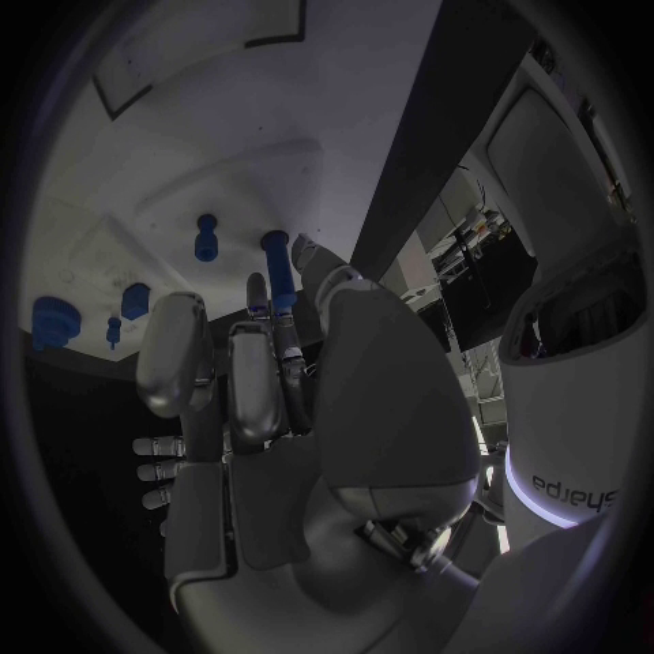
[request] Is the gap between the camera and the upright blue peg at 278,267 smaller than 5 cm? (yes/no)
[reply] no
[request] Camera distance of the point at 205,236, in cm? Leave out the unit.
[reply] 8.2
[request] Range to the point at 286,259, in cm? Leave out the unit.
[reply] 11.6
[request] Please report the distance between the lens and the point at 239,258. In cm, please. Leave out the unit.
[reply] 13.1
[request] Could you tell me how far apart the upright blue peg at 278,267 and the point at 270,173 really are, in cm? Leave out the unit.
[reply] 4.6
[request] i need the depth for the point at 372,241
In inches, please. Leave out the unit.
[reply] 7.7
